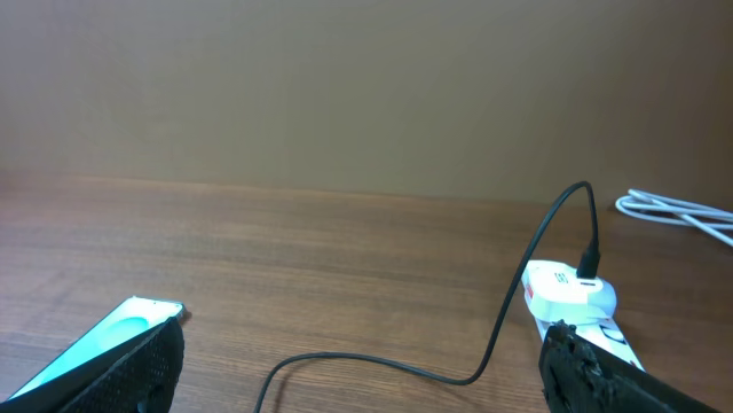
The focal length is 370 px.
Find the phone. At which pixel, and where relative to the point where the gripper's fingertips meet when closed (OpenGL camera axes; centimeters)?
(115, 327), offset (-23.3, -8.0, -25.2)

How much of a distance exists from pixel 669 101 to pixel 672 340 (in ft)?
1.199

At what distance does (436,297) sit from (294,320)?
0.152 metres

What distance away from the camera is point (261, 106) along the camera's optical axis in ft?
2.014

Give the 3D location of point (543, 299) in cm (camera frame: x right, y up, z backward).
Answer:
(16.0, -8.4, -32.9)

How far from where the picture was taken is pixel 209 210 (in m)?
0.591

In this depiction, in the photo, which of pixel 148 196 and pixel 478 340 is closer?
pixel 478 340

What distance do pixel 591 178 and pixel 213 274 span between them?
58.2cm

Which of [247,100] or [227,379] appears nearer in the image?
[227,379]

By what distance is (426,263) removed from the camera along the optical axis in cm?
46.2

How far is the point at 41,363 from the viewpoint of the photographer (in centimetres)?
31.8

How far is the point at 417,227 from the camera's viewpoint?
54.6cm

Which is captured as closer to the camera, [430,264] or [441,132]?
[430,264]

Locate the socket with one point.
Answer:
[569,291]

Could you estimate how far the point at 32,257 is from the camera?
46.5 centimetres

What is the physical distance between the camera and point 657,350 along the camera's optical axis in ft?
1.110

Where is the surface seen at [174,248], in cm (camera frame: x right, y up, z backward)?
(-24.8, -5.7, -48.7)

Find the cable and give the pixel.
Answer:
[495,330]

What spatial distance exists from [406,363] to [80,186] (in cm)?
67.9

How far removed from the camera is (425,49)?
544mm
